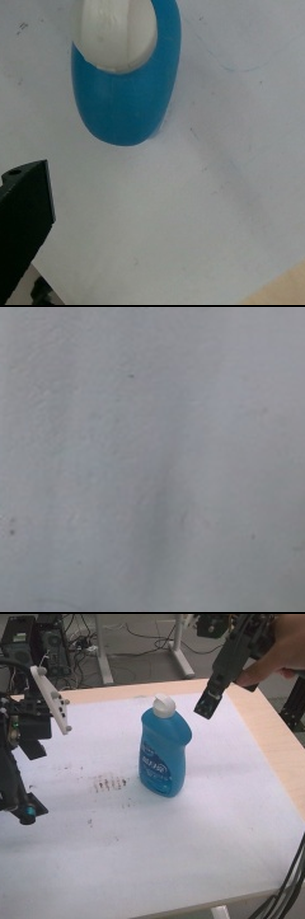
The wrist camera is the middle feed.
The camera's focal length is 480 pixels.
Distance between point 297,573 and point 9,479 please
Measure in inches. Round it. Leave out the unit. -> 7
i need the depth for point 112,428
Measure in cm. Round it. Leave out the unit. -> 26
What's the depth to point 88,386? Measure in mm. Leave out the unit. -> 251
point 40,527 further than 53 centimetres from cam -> no
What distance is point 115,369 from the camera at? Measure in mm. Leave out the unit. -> 249
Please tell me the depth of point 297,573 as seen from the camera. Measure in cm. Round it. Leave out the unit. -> 27
